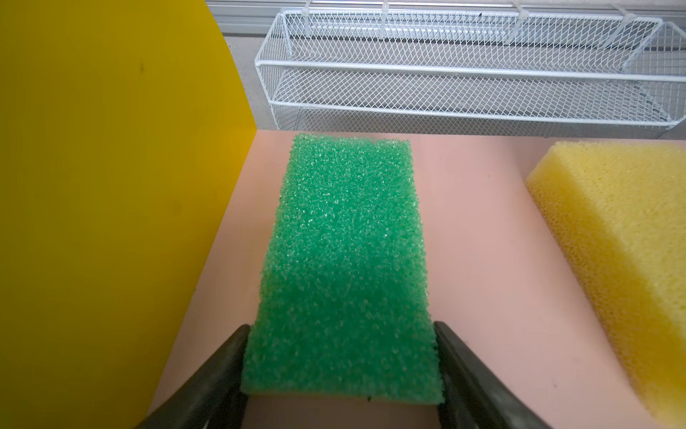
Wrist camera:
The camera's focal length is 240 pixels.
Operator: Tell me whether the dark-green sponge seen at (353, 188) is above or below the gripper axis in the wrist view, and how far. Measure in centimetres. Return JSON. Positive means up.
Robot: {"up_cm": 4.5}
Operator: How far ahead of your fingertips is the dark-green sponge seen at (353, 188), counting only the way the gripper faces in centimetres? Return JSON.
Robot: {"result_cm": 3.9}
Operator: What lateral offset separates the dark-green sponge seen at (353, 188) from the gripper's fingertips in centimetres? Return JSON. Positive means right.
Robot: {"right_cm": 0.5}
